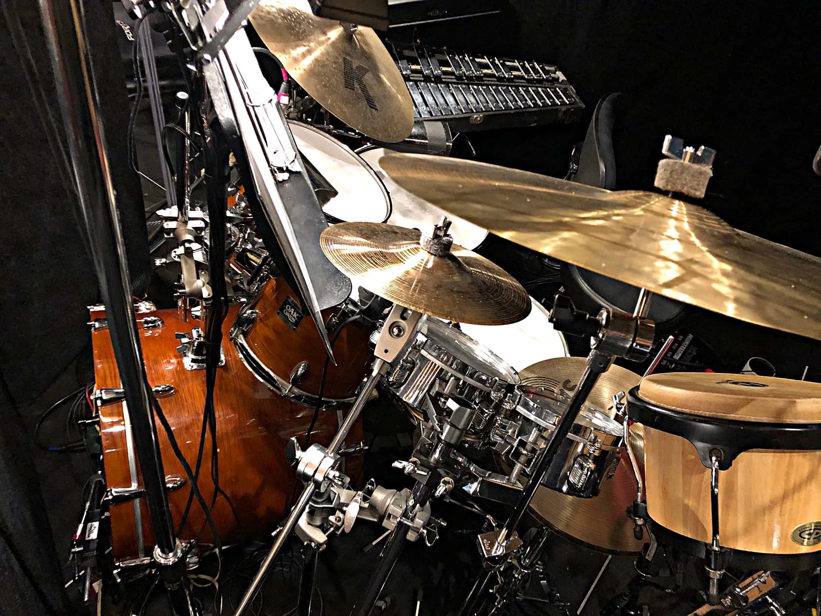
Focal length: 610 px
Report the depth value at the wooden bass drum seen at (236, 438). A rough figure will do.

1.01 m

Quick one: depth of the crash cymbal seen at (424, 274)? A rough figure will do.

0.81 m

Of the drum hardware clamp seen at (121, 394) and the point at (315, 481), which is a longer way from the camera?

the drum hardware clamp seen at (121, 394)

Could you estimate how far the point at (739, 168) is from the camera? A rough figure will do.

1.45 m

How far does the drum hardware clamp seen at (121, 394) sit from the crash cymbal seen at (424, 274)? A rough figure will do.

0.52 m

